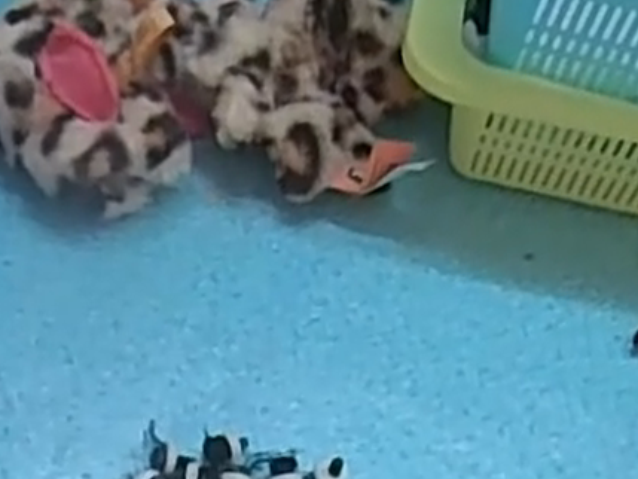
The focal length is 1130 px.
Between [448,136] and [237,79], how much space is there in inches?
3.77

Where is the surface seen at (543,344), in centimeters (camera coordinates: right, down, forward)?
(9.1, 4.3, 46.3)

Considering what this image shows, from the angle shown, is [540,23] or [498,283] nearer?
[540,23]

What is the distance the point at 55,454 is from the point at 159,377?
0.05 meters

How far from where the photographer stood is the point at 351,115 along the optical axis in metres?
0.50

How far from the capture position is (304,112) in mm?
482

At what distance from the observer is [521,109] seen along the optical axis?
46.3 centimetres

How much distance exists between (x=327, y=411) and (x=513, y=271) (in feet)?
0.35

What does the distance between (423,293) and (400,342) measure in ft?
0.09

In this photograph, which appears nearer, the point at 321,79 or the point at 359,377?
the point at 359,377

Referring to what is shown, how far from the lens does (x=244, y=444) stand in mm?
414

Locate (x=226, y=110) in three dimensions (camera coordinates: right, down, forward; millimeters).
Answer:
(-38, -52, 469)

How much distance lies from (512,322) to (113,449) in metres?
0.17

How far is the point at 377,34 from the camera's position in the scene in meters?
0.49

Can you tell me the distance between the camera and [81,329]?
44.5cm

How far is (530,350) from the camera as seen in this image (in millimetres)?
460

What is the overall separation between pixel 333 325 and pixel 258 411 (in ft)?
0.17

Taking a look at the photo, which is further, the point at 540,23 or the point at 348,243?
the point at 348,243

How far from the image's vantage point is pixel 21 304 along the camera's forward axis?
449 mm

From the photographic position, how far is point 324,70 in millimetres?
503

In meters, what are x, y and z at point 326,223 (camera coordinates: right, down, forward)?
(0.003, -0.006, 0.491)
